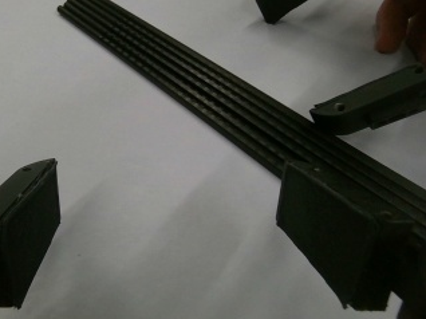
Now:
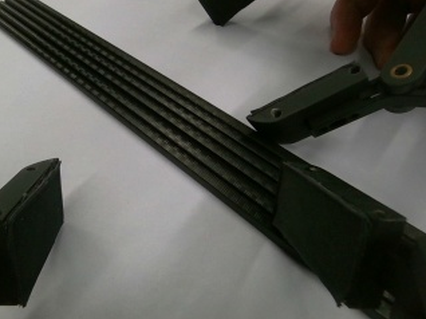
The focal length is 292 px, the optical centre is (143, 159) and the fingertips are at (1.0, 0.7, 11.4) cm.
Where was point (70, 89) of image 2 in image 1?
[131, 76]
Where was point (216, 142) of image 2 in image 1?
[277, 132]
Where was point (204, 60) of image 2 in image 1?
[259, 57]
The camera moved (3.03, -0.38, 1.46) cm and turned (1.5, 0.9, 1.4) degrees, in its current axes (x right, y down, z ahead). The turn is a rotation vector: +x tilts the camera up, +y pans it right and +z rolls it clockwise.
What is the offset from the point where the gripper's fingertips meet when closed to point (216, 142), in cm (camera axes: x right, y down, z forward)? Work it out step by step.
In image 1: (277, 132)
Lens distortion: small
Without the rotation = (277, 132) rotated by (-1.5, -0.9, -1.4) degrees = (271, 137)
Parallax in x = 271 - 216 = 55 px
Pixels from centre = 271 - 143 = 128 px
Depth = (focal length × move right - pixels from centre × move ahead) / parallax = (292 × 3.03 - 128 × 1.46) / 55 = (884.76 - 186.88) / 55 = 697.88 / 55 = 12.7 cm
Right of the camera = (x - centre x) × depth / focal length = (216 - 143) × 12.7 / 292 = 3.2 cm
Down from the camera = (y - centre y) × depth / focal length = (142 - 159) × 12.7 / 292 = -0.7 cm
From the fingertips = (right, down, depth) - fingertips = (3.2, -0.7, 12.7) - (1.0, 0.7, 11.4) = (2.2, -1.4, 1.3) cm
Between the fingers? no
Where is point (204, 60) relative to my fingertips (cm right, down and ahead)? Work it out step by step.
In image 1: (259, 57)
Lens distortion: small
Without the rotation = (259, 57) rotated by (-1.5, -0.9, -1.4) degrees = (250, 63)
Parallax in x = 250 - 204 = 46 px
Pixels from centre = 250 - 143 = 107 px
Depth = (focal length × move right - pixels from centre × move ahead) / parallax = (292 × 3.03 - 107 × 1.46) / 46 = (884.76 - 156.22) / 46 = 728.54 / 46 = 15.8 cm
Right of the camera = (x - centre x) × depth / focal length = (204 - 143) × 15.8 / 292 = 3.3 cm
Down from the camera = (y - centre y) × depth / focal length = (60 - 159) × 15.8 / 292 = -5.4 cm
From the fingertips = (right, down, depth) - fingertips = (3.3, -5.4, 15.8) - (1.0, 0.7, 11.4) = (2.3, -6.1, 4.4) cm
Between the fingers? no
